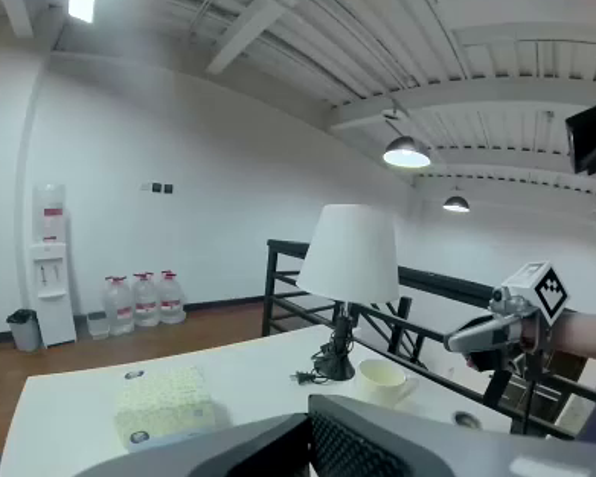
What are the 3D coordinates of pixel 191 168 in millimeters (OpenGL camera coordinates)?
(-1110, 768, -2343)

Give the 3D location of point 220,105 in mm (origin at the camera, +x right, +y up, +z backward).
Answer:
(-852, 1510, -2449)

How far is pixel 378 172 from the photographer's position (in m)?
4.081

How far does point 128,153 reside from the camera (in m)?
1.973

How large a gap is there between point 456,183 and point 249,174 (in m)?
3.915

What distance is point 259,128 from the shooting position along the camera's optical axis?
9.015ft

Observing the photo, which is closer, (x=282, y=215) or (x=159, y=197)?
(x=159, y=197)

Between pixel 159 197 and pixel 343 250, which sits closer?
pixel 343 250

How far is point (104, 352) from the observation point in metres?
1.388

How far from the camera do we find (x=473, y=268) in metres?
3.501

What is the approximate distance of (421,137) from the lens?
10.178ft

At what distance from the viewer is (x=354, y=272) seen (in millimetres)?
387

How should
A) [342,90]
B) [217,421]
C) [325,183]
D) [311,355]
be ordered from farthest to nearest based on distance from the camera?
[325,183] → [342,90] → [311,355] → [217,421]

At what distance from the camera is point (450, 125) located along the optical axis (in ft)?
8.709

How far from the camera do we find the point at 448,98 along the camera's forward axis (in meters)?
1.901

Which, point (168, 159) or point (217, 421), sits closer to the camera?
point (217, 421)

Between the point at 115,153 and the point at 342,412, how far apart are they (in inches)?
106.52

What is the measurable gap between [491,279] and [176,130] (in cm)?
496.8

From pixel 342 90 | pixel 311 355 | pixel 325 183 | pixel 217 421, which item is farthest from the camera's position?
pixel 325 183

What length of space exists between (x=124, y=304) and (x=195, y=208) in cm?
120.6

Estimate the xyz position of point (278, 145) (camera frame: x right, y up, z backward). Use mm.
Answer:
(-247, 1181, -2913)

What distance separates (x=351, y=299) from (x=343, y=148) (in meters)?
3.557

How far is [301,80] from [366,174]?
6.198 ft
